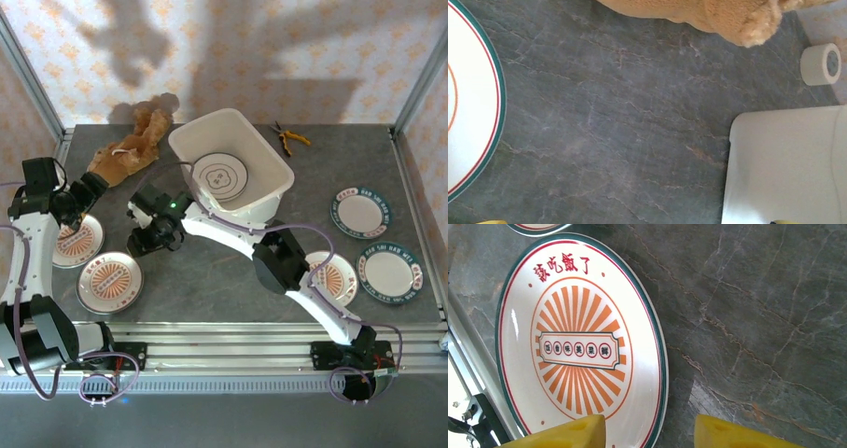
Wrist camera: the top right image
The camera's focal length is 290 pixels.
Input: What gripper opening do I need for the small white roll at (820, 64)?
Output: Best guess: 7.1 cm.
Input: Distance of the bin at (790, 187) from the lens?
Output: Depth: 30.6 cm.
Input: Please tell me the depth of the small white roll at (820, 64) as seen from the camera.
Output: The camera is 45.9 cm from the small white roll at (820, 64).
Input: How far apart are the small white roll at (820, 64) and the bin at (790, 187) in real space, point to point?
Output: Best guess: 26.3 cm.
